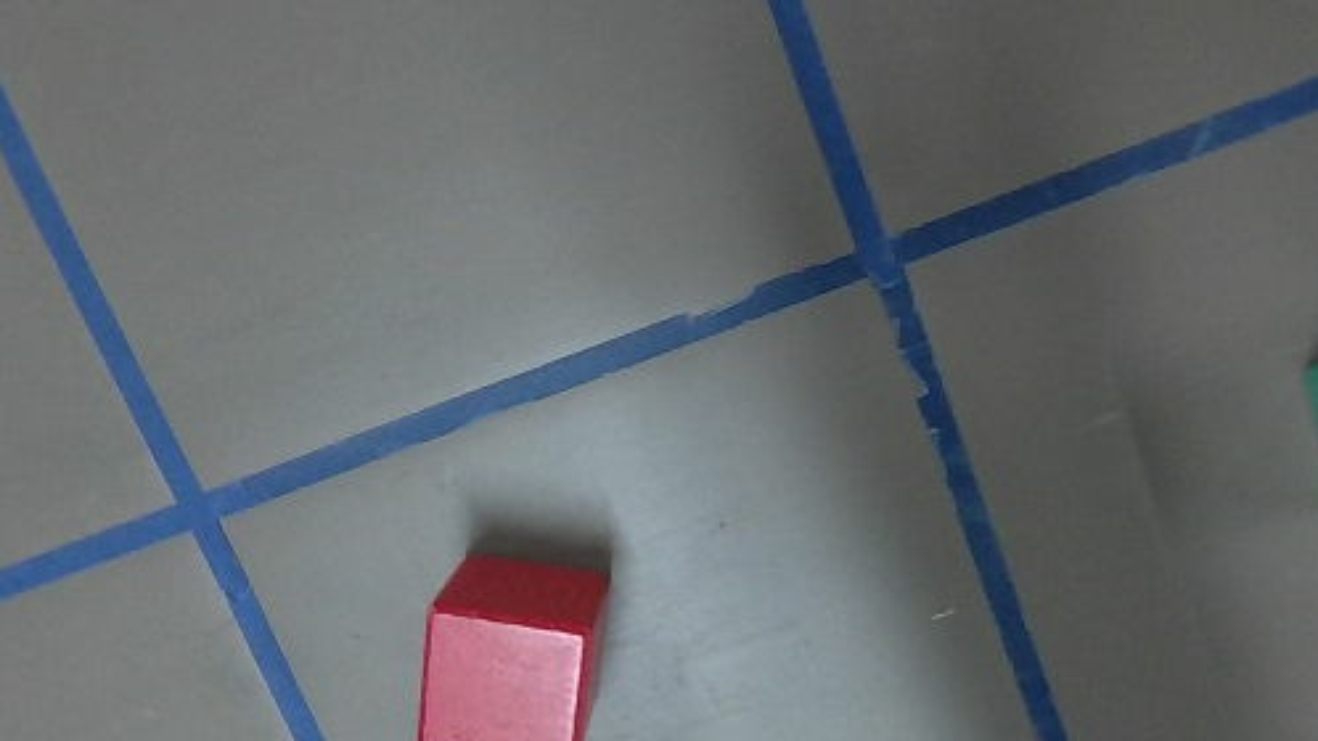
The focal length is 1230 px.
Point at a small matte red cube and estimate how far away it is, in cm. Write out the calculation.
Pixel: (517, 625)
Endpoints: (427, 650), (595, 673)
Span in the image = sqrt((595 - 427)**2 + (673 - 650)**2) = 170 px
Actual span ~ 5.0 cm
Depth = focal length * actual span / span in the image = 1230 * 5.0 / 170 = 36.2 cm
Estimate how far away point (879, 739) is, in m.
0.420
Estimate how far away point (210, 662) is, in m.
0.418
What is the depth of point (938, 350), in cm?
38.7
